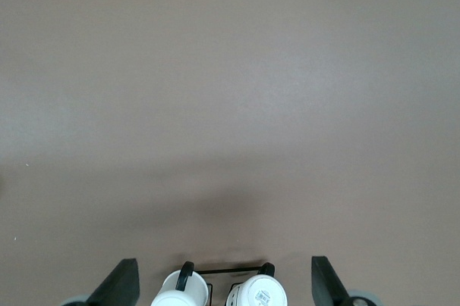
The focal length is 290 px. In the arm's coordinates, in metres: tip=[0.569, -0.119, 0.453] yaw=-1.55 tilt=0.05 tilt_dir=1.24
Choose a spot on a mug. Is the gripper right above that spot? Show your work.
Mug: pixel (256, 301)
Spot straight below the gripper: (247, 162)
Offset right in the picture ≈ 0.017 m
Offset up in the picture ≈ -0.225 m
Picture right, in the arm's axes = (cos(yaw), sin(yaw)) = (cos(-1.55), sin(-1.55)) = (0.021, -1.000)
Picture up, in the arm's axes = (-sin(yaw), cos(yaw)) = (1.000, 0.021)
Move = offset right · picture right + offset up · picture up = 0.017 · (0.021, -1.000) + (-0.225) · (1.000, 0.021) = (-0.225, -0.022) m
Goal = tip + move = (0.569, -0.119) + (-0.225, -0.022) = (0.344, -0.141) m
Length of the move = √((-0.225)² + (-0.022)²) = 0.226 m
Lined up (within 0.02 m)? 0.226 ≥ 0.02, so no
